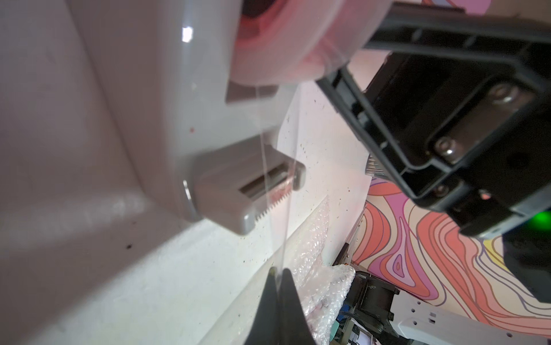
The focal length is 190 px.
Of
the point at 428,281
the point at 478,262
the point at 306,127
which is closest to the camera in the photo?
the point at 306,127

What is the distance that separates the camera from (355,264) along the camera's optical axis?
0.791 meters

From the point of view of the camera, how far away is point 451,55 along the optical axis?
6.5cm

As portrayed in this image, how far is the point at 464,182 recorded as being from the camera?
0.094 metres

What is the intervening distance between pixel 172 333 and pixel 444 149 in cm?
16.0

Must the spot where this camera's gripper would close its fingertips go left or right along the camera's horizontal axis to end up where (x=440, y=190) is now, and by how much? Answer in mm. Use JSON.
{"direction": "right", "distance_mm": 85}

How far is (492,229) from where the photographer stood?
0.298ft

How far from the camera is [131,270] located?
0.076m

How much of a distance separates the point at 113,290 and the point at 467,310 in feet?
3.002

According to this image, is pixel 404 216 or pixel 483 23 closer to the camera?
pixel 483 23

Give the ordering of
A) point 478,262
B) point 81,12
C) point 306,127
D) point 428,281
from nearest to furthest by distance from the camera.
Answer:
1. point 81,12
2. point 306,127
3. point 478,262
4. point 428,281

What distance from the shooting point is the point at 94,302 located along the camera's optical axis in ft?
0.224

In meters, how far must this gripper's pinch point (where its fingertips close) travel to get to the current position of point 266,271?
0.090

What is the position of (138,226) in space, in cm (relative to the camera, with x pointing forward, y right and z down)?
(7.3, -5.2, 2.0)

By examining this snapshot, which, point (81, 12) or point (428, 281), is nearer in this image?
point (81, 12)

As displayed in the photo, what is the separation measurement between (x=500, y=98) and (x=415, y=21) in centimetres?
5.0

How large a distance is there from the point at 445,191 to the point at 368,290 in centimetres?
40.5

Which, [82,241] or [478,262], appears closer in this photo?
[82,241]

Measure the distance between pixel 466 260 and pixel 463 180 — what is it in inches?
27.32

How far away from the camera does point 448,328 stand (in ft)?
1.054

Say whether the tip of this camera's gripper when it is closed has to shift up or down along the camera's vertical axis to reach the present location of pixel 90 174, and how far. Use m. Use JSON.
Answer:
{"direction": "up", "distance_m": 0.049}

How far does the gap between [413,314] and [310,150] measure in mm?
389

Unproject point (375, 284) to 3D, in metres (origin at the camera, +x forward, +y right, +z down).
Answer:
(0.417, 0.216, 0.233)

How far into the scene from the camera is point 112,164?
0.059m

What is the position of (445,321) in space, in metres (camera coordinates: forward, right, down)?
(0.328, 0.289, 0.244)

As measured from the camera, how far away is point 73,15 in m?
0.044

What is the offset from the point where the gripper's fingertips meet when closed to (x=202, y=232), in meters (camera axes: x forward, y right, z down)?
(0.004, -0.038, -0.020)
